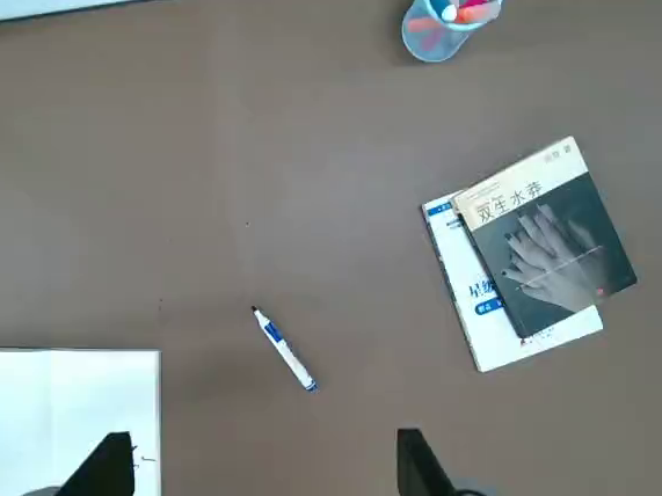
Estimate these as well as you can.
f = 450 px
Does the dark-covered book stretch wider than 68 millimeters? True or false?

True

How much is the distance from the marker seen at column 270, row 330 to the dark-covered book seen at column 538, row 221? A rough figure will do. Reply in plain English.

roughly 372 millimeters

